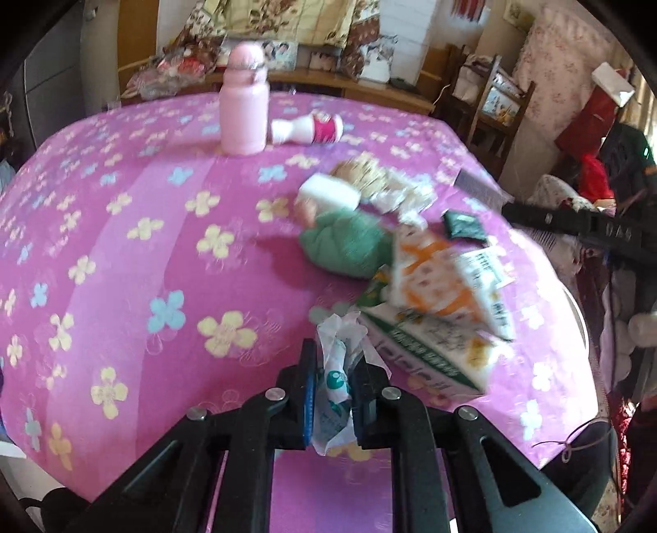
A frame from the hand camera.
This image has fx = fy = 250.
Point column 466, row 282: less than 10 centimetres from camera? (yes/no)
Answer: no
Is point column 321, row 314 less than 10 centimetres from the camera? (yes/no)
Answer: no
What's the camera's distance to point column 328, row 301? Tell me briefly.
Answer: The z-distance from the camera to point column 328, row 301 is 20.6 centimetres.
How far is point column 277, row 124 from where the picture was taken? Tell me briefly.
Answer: Point column 277, row 124 has a depth from the camera of 32.0 centimetres.
